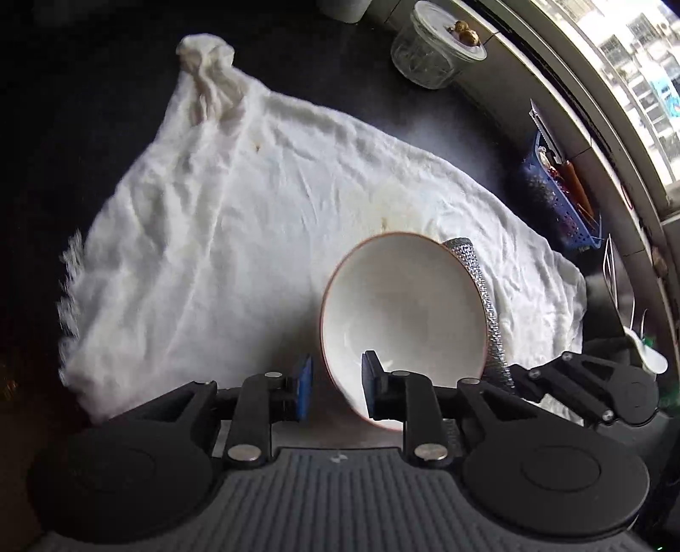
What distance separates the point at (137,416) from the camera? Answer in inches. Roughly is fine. Roughly 3 inches from the viewpoint.
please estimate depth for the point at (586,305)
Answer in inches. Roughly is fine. 13 inches.
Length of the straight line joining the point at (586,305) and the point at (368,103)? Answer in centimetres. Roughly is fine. It comes to 38 centimetres.
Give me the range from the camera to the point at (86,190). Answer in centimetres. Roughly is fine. It's 17 centimetres away.
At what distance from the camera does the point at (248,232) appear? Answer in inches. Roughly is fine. 8 inches from the camera.
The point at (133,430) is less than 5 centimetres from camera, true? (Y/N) N
